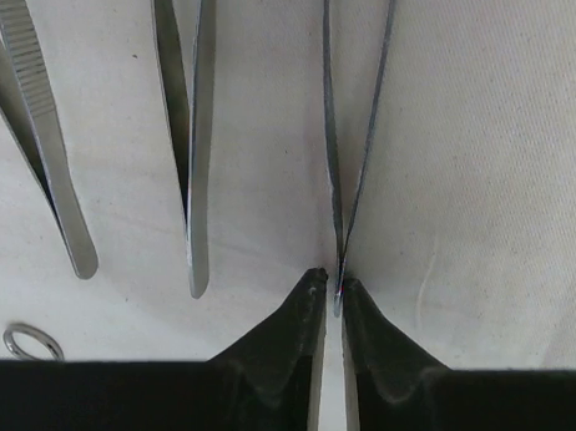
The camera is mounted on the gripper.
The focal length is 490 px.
Input: Give the straight-line distance between the slim steel tweezers at (x=333, y=165) and the tool tip.
Output: ~39mm.
